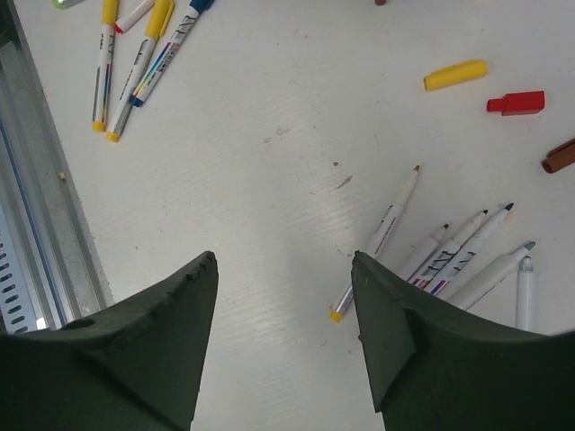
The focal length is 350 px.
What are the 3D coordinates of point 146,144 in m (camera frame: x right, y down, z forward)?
(-0.128, -0.064, 0.318)

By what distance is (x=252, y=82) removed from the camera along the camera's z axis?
29.8 cm

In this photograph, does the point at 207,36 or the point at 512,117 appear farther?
the point at 207,36

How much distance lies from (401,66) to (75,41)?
0.31m

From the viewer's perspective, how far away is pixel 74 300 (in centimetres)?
33.0

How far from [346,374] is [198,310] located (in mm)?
193

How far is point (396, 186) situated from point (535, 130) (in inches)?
4.10

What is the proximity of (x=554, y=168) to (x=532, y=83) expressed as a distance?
0.07 meters

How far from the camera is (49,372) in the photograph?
0.05 m

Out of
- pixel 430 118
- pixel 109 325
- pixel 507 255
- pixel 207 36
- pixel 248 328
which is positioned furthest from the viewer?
pixel 207 36

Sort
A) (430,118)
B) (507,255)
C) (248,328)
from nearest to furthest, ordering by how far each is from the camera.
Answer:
1. (507,255)
2. (430,118)
3. (248,328)

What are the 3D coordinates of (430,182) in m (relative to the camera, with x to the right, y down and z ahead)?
(0.107, -0.025, 0.262)

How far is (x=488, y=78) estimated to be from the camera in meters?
0.26

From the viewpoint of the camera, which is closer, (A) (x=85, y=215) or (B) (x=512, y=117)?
(B) (x=512, y=117)

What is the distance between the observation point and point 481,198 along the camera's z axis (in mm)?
254

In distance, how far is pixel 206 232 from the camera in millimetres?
300

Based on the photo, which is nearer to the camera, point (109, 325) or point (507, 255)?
point (109, 325)

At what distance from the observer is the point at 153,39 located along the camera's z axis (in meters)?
0.32

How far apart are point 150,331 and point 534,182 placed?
0.27 meters

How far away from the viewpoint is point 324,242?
0.28 meters

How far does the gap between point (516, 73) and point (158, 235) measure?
312mm

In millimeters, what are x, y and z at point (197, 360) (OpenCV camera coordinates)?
(-30, 48, 116)

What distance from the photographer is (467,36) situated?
0.26 meters
